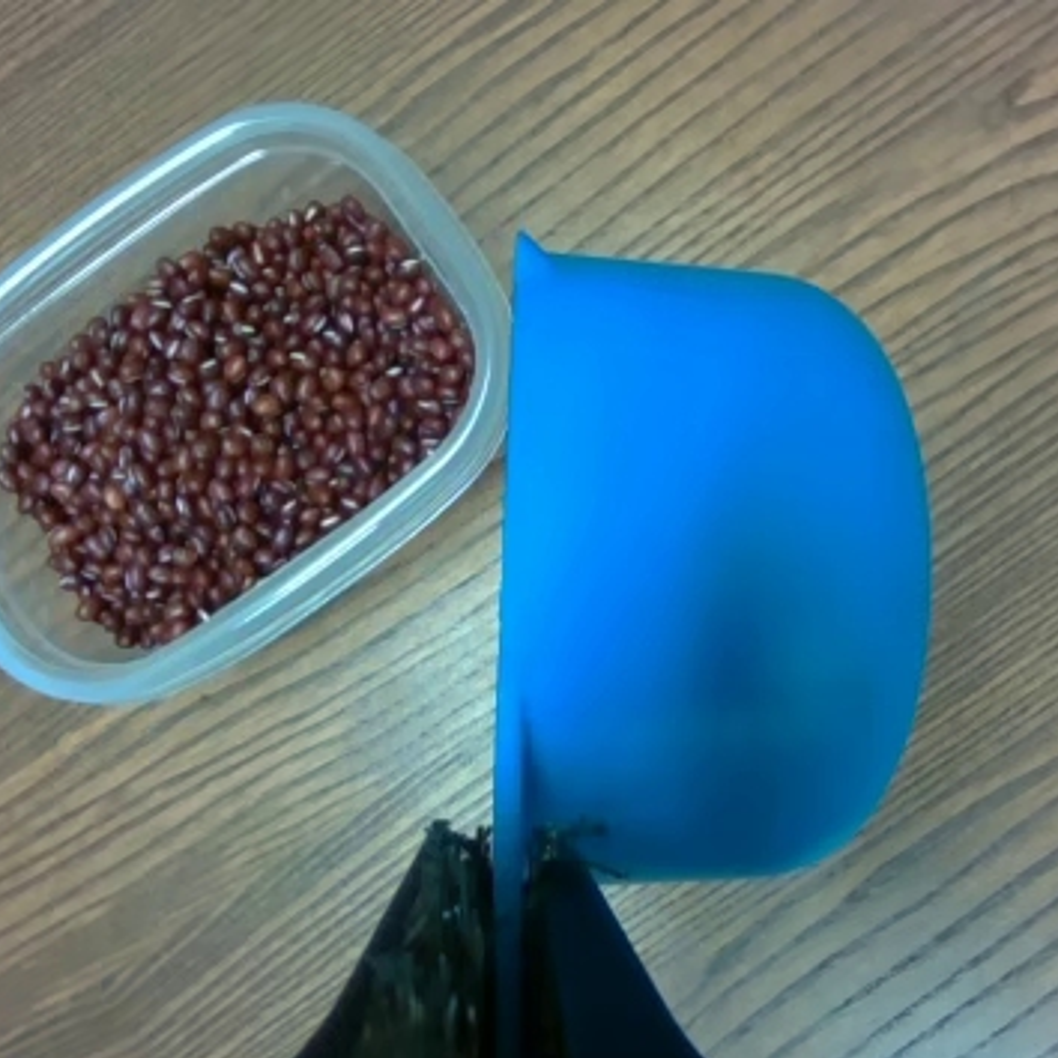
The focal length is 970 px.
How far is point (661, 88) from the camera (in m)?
0.309
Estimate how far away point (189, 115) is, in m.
0.330
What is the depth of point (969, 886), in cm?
28.0
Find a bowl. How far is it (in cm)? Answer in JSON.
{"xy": [282, 153], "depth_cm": 25.7}
